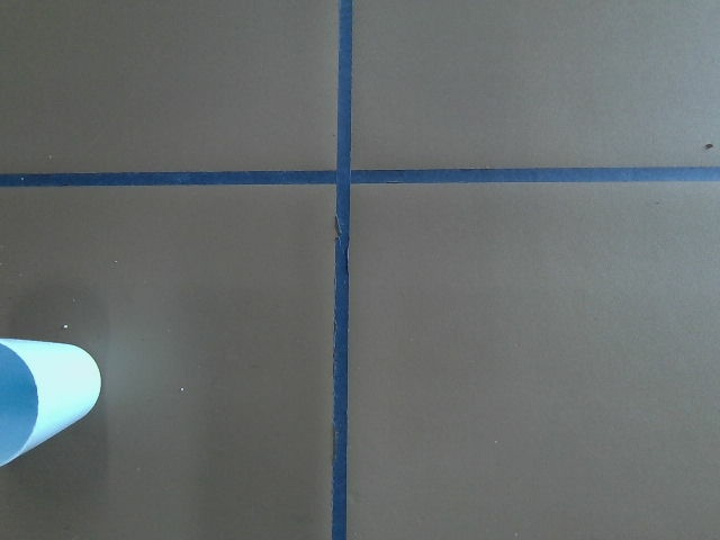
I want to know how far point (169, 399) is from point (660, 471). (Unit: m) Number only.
0.349

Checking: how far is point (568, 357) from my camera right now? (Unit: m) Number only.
0.365

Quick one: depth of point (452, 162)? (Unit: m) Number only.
0.378

